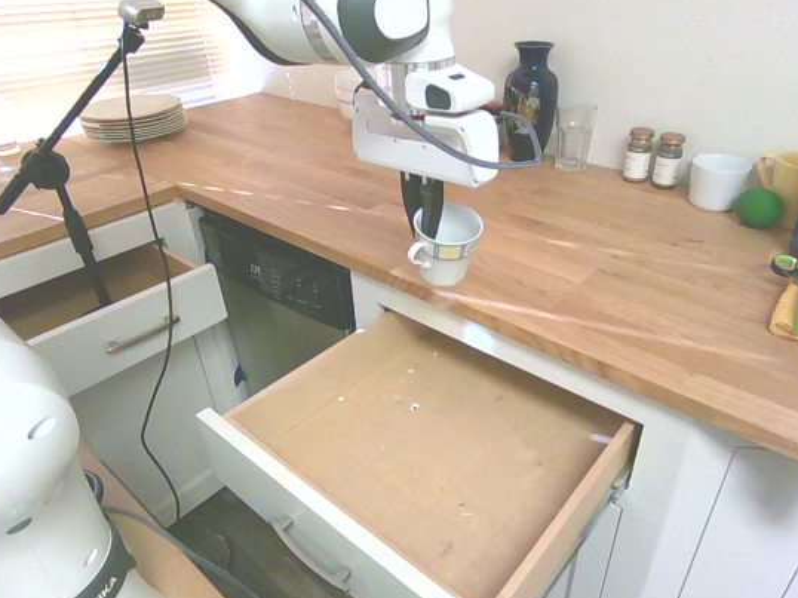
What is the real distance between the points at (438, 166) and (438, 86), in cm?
9.0
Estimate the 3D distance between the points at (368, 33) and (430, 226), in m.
0.254
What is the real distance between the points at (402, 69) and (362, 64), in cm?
7.0
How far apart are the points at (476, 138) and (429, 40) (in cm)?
10.7
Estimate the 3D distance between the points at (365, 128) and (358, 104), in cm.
2.8
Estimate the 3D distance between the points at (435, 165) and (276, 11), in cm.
21.8
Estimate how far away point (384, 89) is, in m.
0.615
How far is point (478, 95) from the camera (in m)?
0.589
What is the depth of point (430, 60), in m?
0.590
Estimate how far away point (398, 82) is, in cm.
60.0
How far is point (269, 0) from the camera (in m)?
0.538
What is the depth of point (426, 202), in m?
0.689
